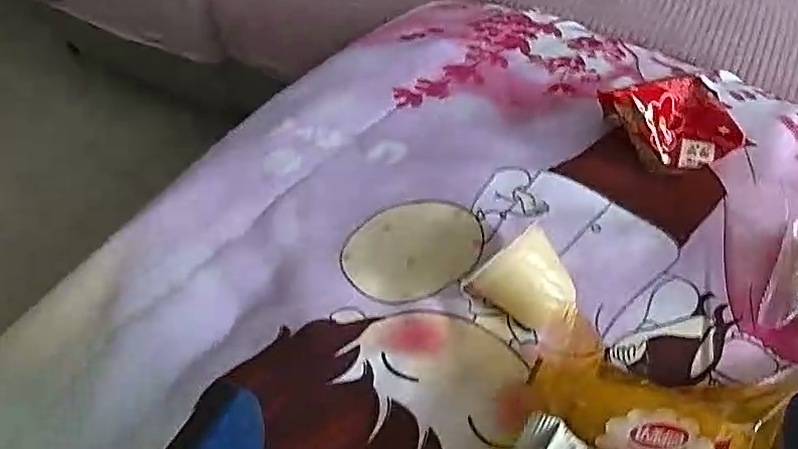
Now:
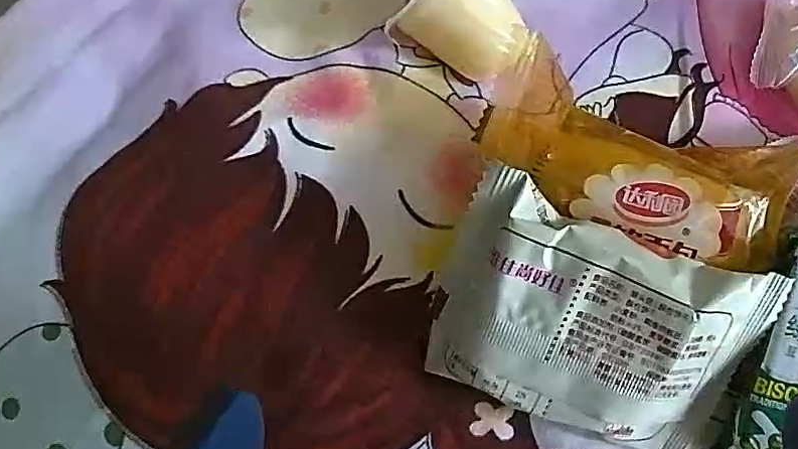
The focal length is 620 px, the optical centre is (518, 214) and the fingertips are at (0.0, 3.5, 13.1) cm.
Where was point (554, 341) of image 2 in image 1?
out of view
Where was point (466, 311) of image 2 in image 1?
out of view
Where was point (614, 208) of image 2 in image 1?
[628, 443]
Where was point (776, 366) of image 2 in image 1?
out of view
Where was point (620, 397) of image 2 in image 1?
out of view
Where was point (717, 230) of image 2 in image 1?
out of view
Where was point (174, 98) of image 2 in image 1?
[288, 325]
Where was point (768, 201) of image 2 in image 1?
[755, 433]
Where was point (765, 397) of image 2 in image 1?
out of view
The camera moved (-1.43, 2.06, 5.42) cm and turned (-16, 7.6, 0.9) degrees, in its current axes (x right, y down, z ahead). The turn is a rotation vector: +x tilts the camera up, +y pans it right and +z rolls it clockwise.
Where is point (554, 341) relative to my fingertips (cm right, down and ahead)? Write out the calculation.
Match in image 1: out of view, so can't triangulate
Depth ≈ 15.1 cm
Right of the camera = (x - centre x) · depth / focal length = (554 - 518) · 15.1 / 620 = 0.9 cm
Down from the camera = (y - centre y) · depth / focal length = (341 - 214) · 15.1 / 620 = 3.1 cm
Offset = (right, down, depth) - fingertips = (0.9, 3.1, 15.1) - (0.0, 3.5, 13.1) = (0.9, -0.4, 2.0) cm
Is that point where the fingertips would close? no
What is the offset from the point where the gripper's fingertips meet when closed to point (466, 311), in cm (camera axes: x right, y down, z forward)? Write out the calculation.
Match in image 1: out of view, so can't triangulate
Depth ≈ 15.5 cm
Right of the camera = (x - centre x) · depth / focal length = (466 - 518) · 15.5 / 620 = -1.3 cm
Down from the camera = (y - centre y) · depth / focal length = (311 - 214) · 15.5 / 620 = 2.4 cm
Offset = (right, down, depth) - fingertips = (-1.3, 2.4, 15.5) - (0.0, 3.5, 13.1) = (-1.3, -1.1, 2.4) cm
Is that point where the fingertips would close? no
